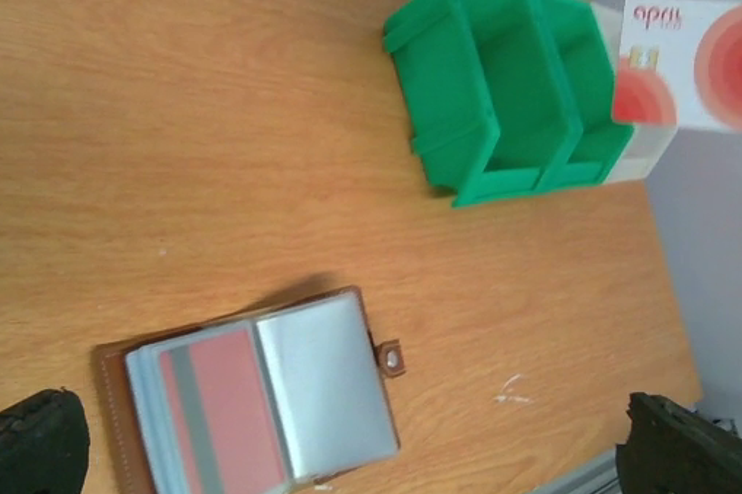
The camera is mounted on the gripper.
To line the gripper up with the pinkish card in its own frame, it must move 2.9 centimetres up.
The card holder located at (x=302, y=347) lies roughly 23.3 centimetres from the fingertips.
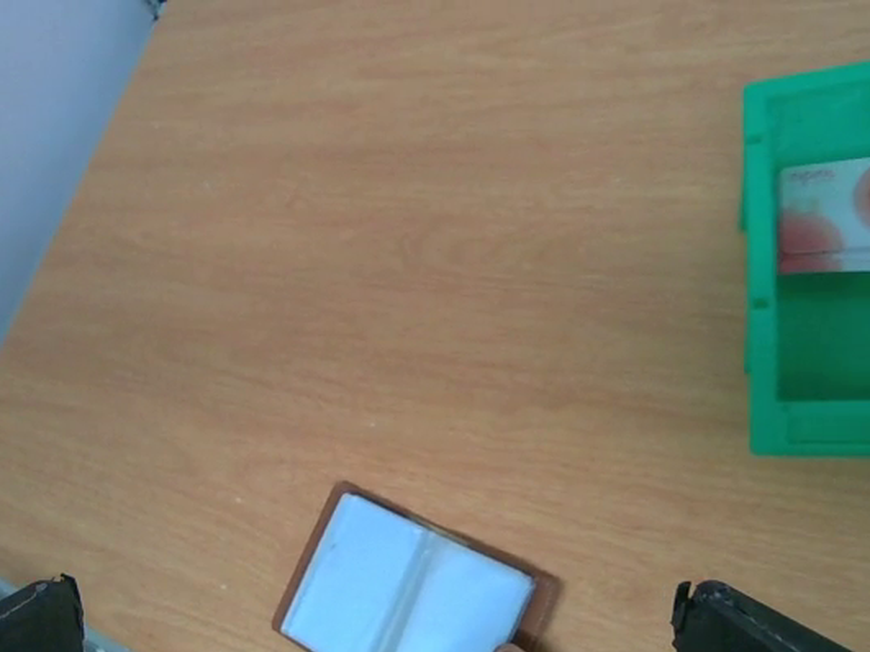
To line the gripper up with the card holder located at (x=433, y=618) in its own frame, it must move 19.7 centimetres down.
